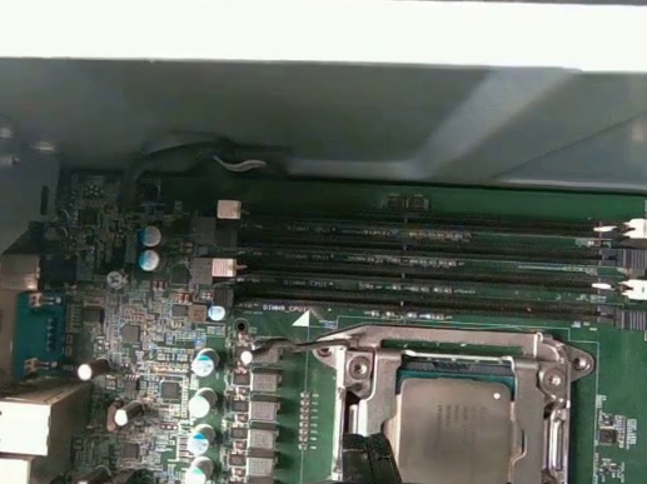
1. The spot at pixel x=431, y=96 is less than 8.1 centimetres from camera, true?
No.
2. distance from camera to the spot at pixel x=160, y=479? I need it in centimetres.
Roughly 18.8 centimetres from the viewpoint.
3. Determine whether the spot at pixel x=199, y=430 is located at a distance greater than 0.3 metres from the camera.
No.
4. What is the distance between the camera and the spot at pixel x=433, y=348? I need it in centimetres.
Looks like 18.6 centimetres.
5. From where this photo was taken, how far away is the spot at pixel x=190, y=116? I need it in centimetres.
12.4 centimetres from the camera.
